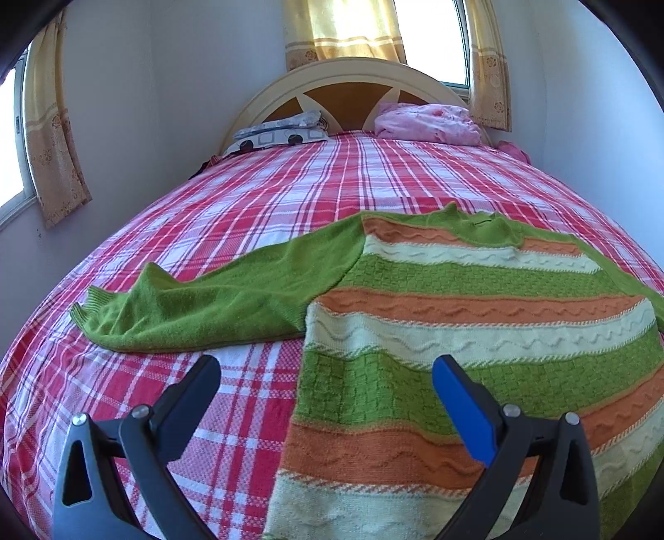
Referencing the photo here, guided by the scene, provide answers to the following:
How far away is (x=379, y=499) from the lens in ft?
0.270

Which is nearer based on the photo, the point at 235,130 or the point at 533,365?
the point at 533,365

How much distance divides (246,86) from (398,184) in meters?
1.569

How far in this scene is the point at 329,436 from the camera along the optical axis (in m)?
0.119

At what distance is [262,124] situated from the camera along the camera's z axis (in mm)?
1225

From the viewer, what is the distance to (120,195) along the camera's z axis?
1110 mm

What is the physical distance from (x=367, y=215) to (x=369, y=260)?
9.0 centimetres

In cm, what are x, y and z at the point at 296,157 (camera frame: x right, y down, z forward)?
(-10.1, -45.9, 84.0)

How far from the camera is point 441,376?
9.5cm

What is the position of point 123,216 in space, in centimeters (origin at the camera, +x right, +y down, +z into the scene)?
(-122.1, -40.9, 115.1)

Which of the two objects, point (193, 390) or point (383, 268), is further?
point (383, 268)

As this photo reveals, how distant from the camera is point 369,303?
19.6 centimetres

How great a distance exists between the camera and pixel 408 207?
0.361 meters

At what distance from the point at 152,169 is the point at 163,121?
1.571ft

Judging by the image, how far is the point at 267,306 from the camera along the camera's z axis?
197 mm

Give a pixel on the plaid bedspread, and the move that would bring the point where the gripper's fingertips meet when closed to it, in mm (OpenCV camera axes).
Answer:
(257, 199), offset (-131, -201, 342)

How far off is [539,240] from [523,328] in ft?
0.661

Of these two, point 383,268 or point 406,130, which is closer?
point 383,268

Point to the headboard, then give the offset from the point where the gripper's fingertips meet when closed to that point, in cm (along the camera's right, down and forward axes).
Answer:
[348,79], offset (15.1, -129.4, 105.8)
